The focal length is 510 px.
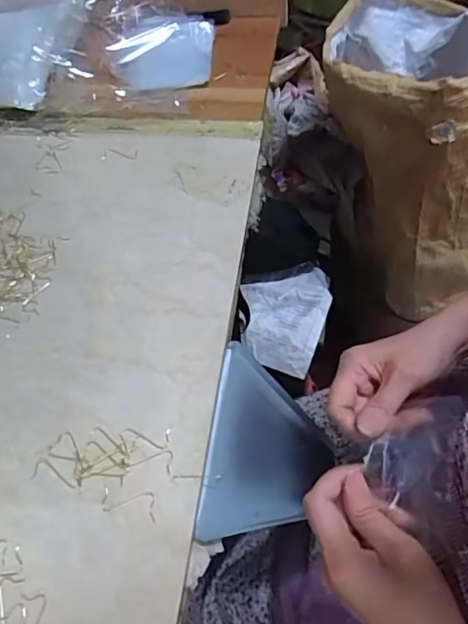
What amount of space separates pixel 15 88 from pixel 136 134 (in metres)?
0.149

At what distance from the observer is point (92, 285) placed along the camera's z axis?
1.443 feet

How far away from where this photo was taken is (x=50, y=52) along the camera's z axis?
543mm

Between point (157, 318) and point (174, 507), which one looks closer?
point (174, 507)

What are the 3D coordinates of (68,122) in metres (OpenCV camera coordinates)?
(-0.182, -0.209, 0.550)

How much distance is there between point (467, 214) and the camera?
63.8 centimetres

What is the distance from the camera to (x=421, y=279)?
717 mm

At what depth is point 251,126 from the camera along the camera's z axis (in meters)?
0.525

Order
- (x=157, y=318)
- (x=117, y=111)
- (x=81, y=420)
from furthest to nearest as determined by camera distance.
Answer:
(x=117, y=111) > (x=157, y=318) > (x=81, y=420)

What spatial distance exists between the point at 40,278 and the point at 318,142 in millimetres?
485

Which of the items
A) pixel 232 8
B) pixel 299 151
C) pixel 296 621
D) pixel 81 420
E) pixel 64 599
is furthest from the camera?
pixel 299 151

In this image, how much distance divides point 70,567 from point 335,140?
634 millimetres

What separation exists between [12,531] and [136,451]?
95 mm

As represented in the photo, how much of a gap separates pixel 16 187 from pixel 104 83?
0.159 meters

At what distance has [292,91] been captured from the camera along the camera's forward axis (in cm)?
78.6

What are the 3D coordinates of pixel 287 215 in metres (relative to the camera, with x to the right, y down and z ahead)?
(0.077, -0.140, 0.729)

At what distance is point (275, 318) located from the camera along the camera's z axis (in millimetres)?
718

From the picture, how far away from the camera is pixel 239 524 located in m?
0.367

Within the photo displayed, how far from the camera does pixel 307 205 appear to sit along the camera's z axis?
81.3 centimetres

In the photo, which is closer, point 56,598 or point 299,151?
point 56,598

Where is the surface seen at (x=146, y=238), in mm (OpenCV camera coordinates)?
(-80, -68, 461)

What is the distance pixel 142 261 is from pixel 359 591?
0.302 m

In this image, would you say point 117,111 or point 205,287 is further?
point 117,111
